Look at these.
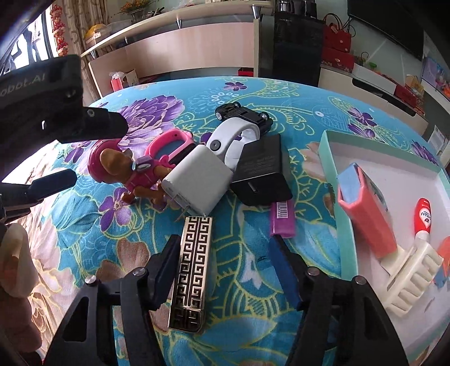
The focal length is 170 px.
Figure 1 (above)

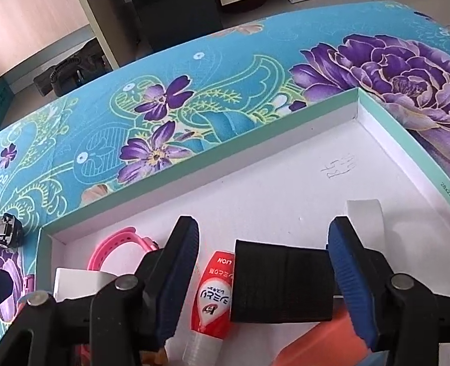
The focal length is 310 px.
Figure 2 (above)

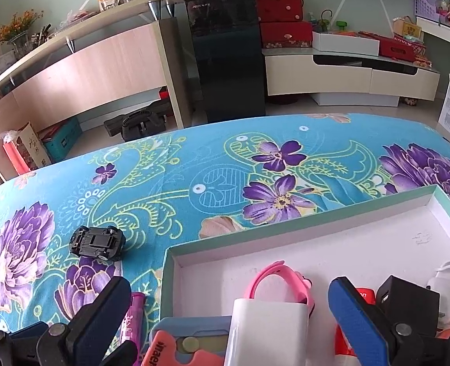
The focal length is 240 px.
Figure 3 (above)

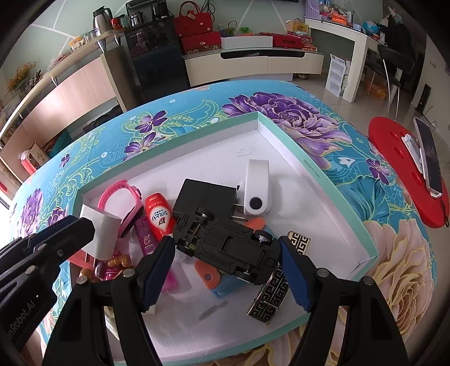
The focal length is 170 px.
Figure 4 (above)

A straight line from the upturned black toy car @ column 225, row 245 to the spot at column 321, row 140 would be 20.7 centimetres long.
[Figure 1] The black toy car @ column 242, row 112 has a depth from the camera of 18.2 centimetres.
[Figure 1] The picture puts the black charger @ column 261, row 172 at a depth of 11.5 centimetres.
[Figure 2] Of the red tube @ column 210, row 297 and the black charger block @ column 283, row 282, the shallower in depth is the black charger block.
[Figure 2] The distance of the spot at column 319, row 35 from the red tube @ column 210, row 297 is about 28.8 centimetres.
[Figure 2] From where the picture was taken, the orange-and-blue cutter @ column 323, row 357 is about 13.0 centimetres away.
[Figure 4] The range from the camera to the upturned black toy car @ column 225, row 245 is 10.8 centimetres.
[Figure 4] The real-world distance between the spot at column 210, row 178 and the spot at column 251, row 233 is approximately 10.3 centimetres.
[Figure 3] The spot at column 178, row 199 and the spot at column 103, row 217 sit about 9.8 centimetres from each other.
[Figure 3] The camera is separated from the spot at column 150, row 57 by 115.9 centimetres.
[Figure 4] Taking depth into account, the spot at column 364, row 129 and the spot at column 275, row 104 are 120.0 centimetres apart.
